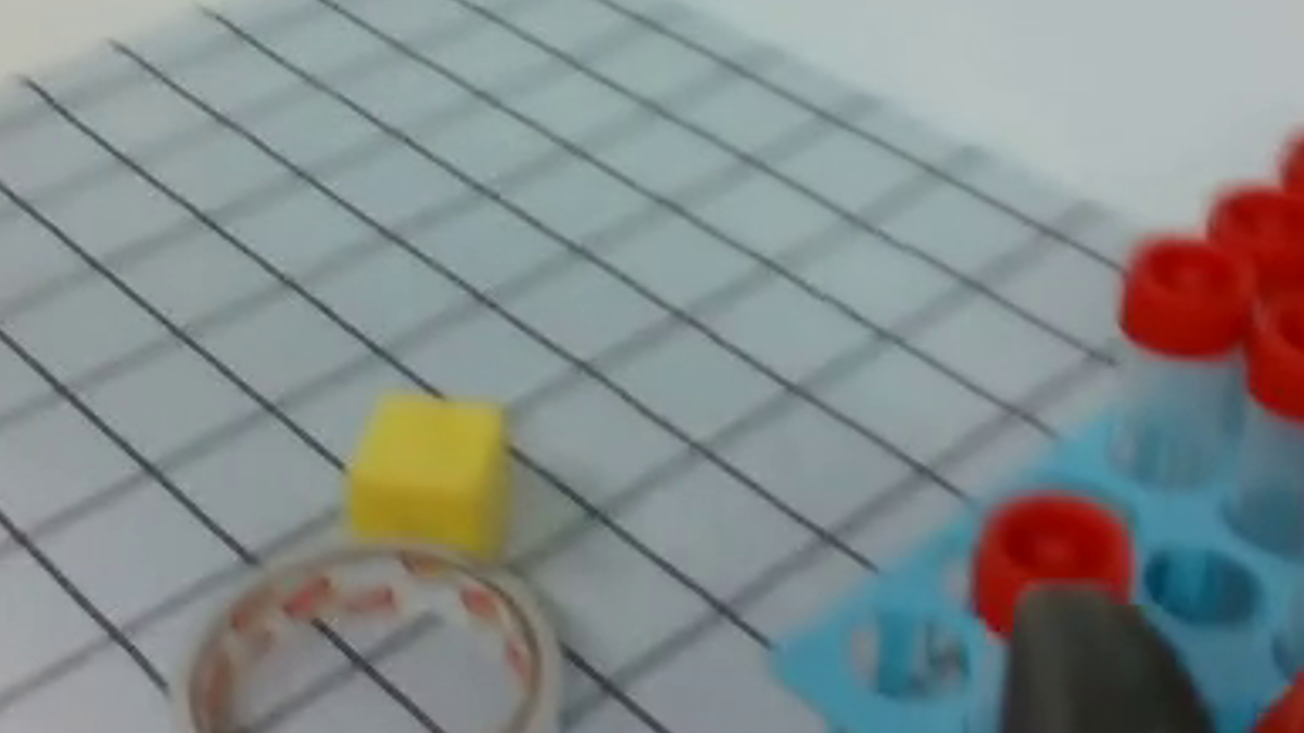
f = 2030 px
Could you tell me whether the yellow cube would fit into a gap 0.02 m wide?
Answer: no
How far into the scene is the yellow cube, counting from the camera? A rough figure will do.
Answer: about 0.51 m
